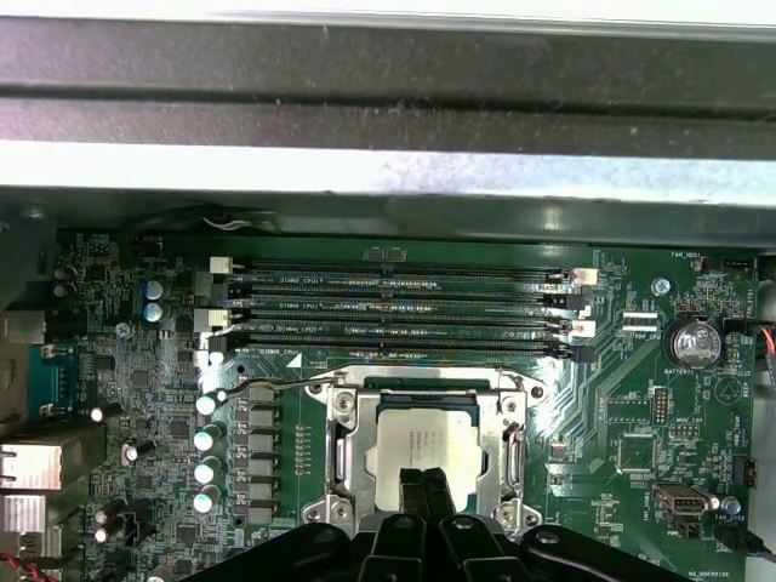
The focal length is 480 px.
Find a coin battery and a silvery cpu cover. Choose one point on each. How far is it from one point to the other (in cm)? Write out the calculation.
Coin battery: pixel (695, 342), depth ≈ 20.0 cm
Silvery cpu cover: pixel (351, 446), depth ≈ 19.7 cm
Offset in the image plane ≈ 15.0 cm
Depth offset = 20.0 − 19.7 = 0.3 cm
Straight-line distance = √(offset in the image plane² + depth offset²) = √(15.0² + 0.3²) = 15.0 cm
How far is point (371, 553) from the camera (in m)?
0.094
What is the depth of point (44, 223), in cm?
15.9
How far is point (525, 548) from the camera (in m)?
0.102
